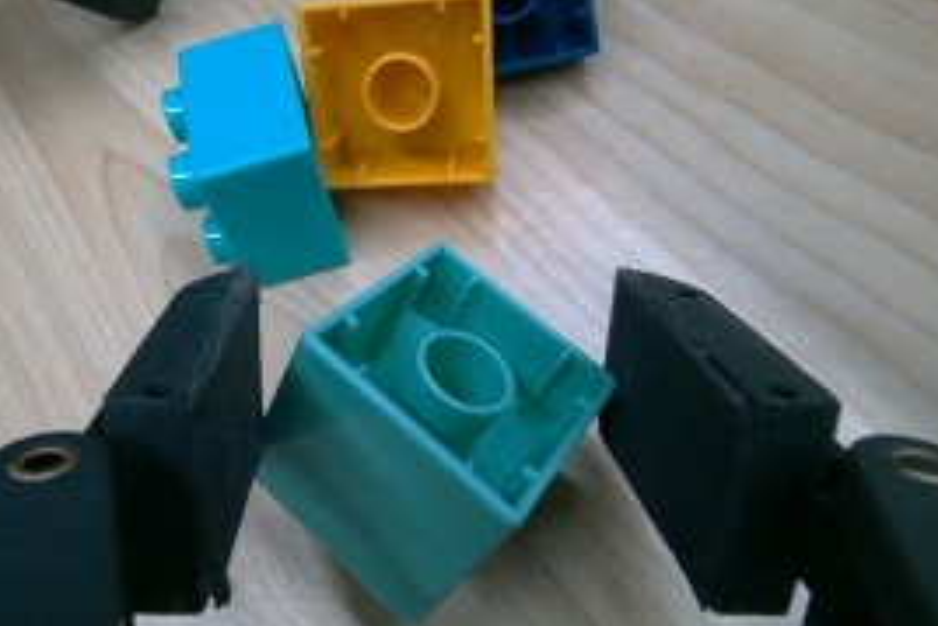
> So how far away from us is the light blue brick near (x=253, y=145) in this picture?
About 11.7 centimetres.
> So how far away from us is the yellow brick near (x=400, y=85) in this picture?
About 13.2 centimetres.
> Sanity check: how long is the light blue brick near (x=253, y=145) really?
About 4.4 centimetres.
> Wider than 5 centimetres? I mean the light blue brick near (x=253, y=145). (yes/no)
No.
